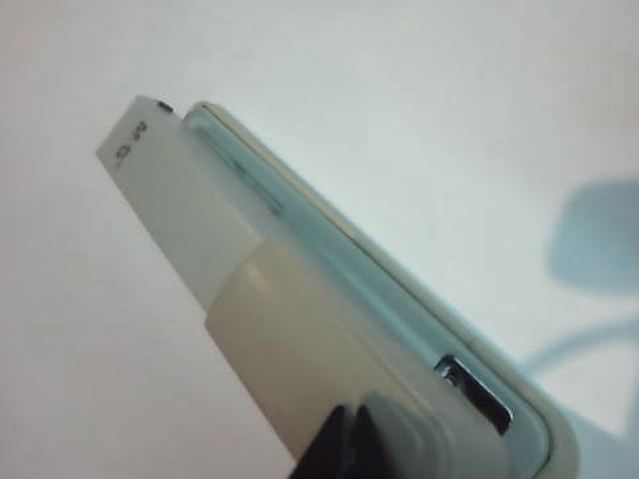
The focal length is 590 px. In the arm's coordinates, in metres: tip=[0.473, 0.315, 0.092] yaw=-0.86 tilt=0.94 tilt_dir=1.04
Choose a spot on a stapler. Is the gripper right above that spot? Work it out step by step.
Stapler: pixel (284, 307)
Going straight down, the gripper lands at: (385, 414)
Gap right in the image ≈ -0.025 m
Gap up in the image ≈ 0.019 m
Image right, in the arm's axes = (cos(yaw), sin(yaw)) = (cos(-0.86), sin(-0.86)) = (0.652, -0.758)
Image up, in the arm's axes = (-sin(yaw), cos(yaw)) = (0.758, 0.652)
Move = gap right × image right + gap up × image up = -0.025 × (0.652, -0.758) + 0.019 × (0.758, 0.652) = (-0.002, 0.031) m
Target = tip + move = (0.473, 0.315) + (-0.002, 0.031) = (0.471, 0.346) m
Distance to move = √((-0.002)² + 0.031²) = 0.031 m
Lined up (within 0.02 m)? 0.031 ≥ 0.02, so no
